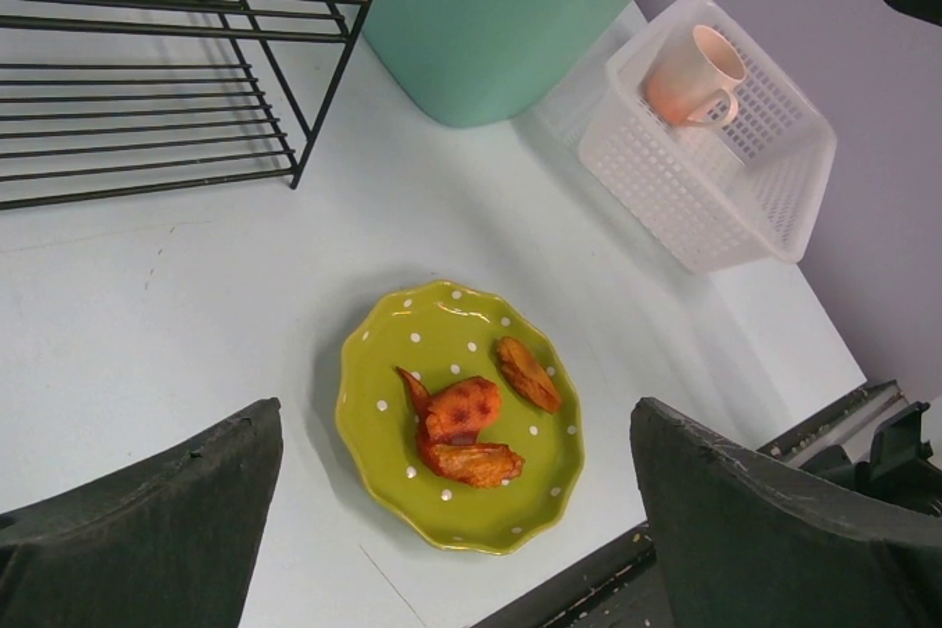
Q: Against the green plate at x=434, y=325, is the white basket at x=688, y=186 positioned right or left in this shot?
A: right
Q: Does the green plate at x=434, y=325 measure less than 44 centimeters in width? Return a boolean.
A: true
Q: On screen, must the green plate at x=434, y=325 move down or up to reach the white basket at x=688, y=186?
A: up
